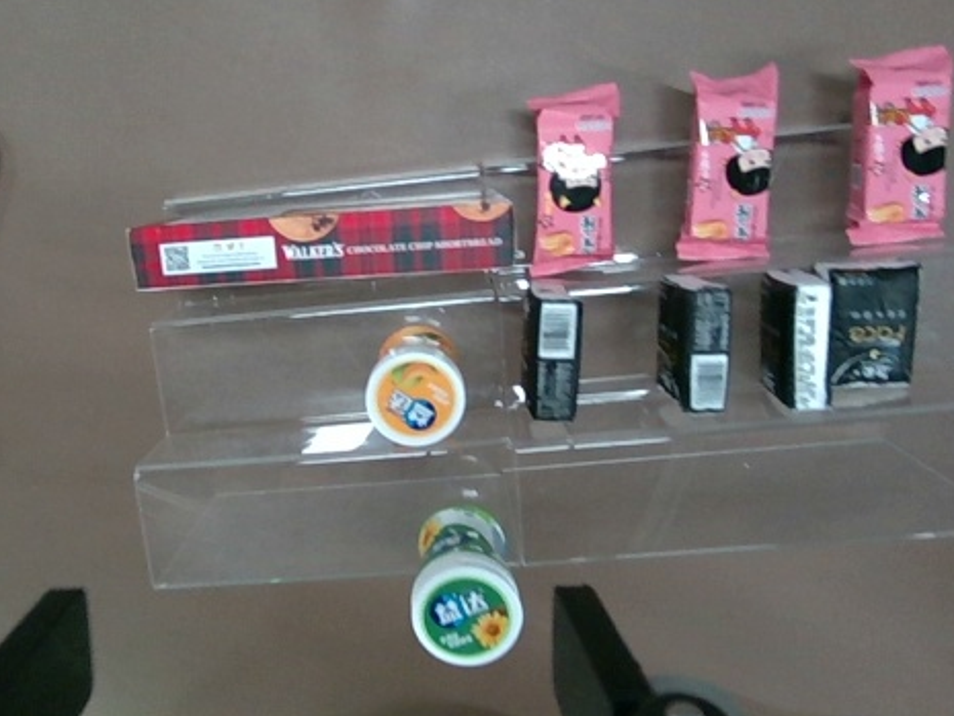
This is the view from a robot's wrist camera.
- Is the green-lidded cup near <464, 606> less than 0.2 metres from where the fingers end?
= no
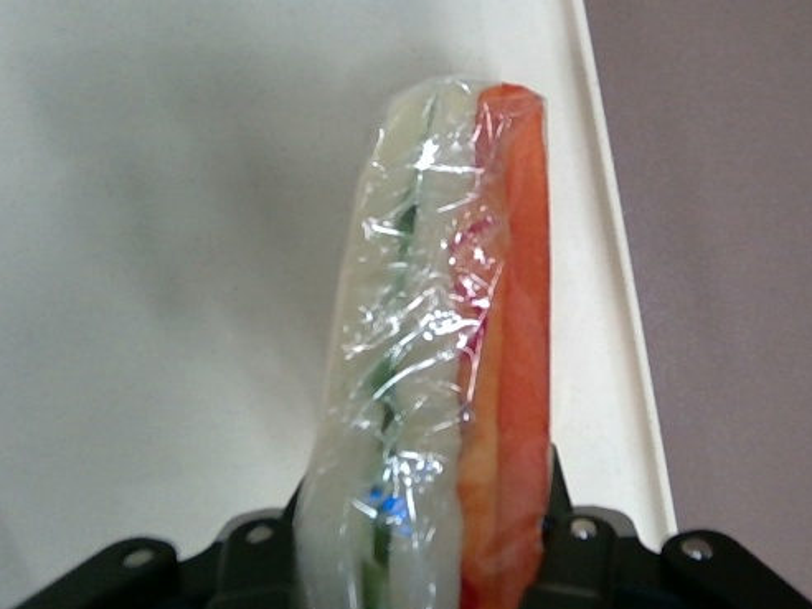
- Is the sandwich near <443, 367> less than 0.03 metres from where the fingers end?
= no
